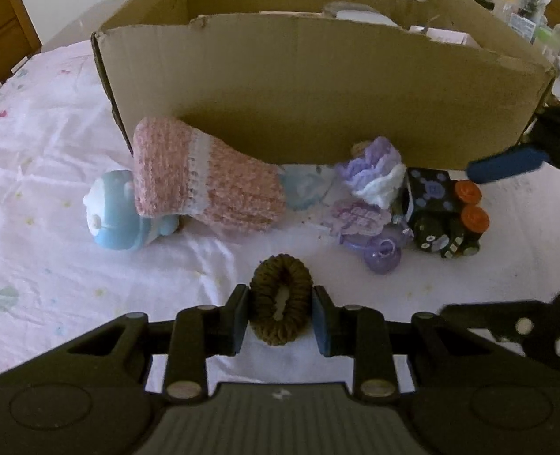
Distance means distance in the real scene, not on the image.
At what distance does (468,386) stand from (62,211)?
243mm

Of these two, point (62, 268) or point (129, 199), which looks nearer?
point (129, 199)

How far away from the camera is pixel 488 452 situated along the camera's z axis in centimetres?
3.6

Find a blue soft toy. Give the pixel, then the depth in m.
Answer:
(117,211), 0.148 m

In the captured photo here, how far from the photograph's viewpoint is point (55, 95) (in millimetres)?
279

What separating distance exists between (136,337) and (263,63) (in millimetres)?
139

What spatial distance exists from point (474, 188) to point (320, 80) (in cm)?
11.5

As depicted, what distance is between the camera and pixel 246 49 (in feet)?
0.482

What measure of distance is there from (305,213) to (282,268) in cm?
4.9

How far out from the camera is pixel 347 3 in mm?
239

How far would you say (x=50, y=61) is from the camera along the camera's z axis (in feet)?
1.105

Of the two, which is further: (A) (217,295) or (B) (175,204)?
(A) (217,295)

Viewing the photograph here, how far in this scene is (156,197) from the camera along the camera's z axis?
5.31 inches

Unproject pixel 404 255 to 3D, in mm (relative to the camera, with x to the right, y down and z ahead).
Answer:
(74, 17, 185)

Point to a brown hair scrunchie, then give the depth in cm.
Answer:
(280,298), 16.4 cm

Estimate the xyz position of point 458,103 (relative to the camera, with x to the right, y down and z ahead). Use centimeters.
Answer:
(11.0, -7.5, 17.0)

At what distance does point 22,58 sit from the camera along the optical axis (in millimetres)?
418

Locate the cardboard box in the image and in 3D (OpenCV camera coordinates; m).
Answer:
(320, 94), at (0.023, -0.074, 0.171)

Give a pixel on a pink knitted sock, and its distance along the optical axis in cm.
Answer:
(205, 178), 14.9 cm

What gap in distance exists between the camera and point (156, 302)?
16.5cm

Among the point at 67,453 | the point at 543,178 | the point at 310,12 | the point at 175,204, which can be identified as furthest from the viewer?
the point at 310,12
